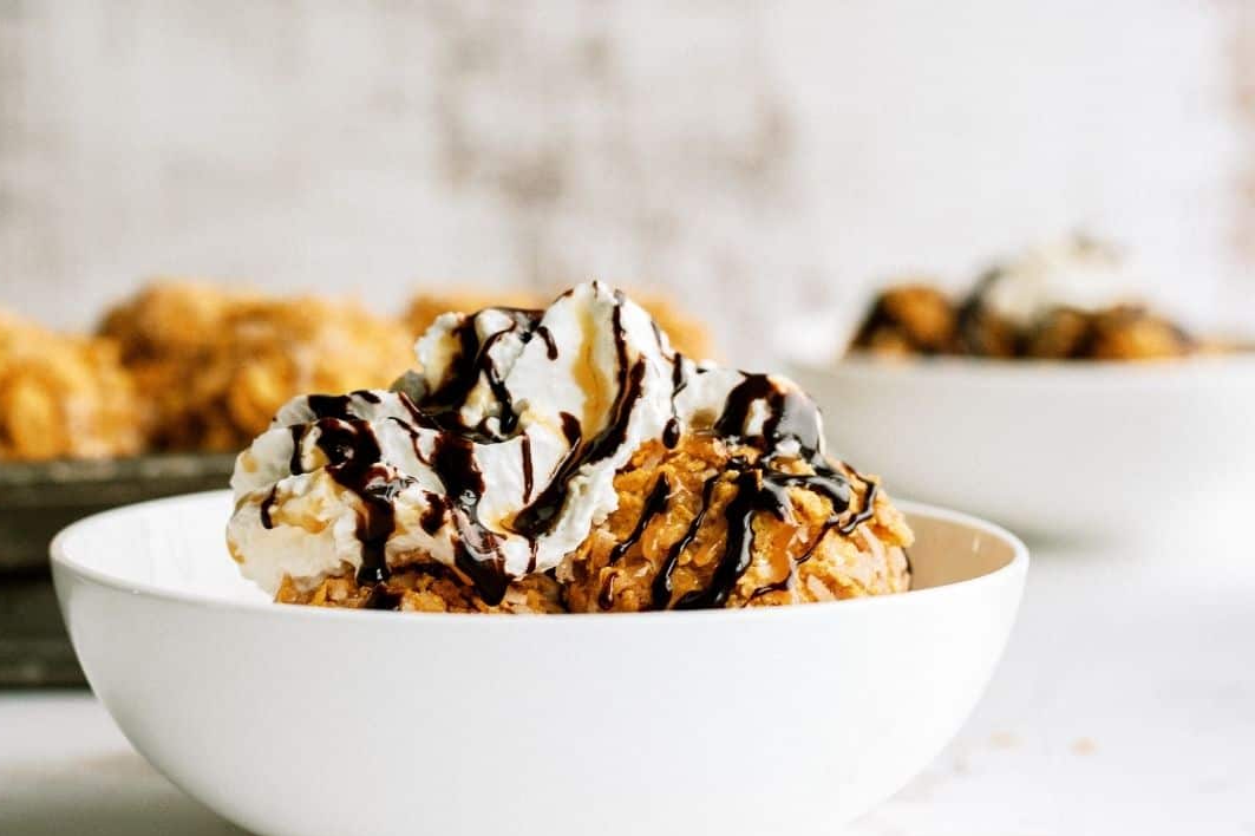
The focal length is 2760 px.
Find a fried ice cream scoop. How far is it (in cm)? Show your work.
Pixel: (561, 481)
Edge pixels: (237, 475), (884, 497)
Span in the image = sqrt((884 - 237)**2 + (497 - 475)**2) = 647 px
Physical span ~ 10.9 cm
Depth = focal length * physical span / span in the image = 2760 * 10.9 / 647 = 46.5 cm
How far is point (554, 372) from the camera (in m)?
0.480
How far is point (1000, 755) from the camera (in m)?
0.562
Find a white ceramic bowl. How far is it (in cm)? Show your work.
Pixel: (525, 711)
Edge pixels: (100, 697), (958, 725)
Span in the image = sqrt((958 - 100)**2 + (725 - 697)**2) = 858 px
Physical span ~ 13.2 cm
Depth = focal length * physical span / span in the image = 2760 * 13.2 / 858 = 42.5 cm
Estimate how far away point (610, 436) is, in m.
0.472
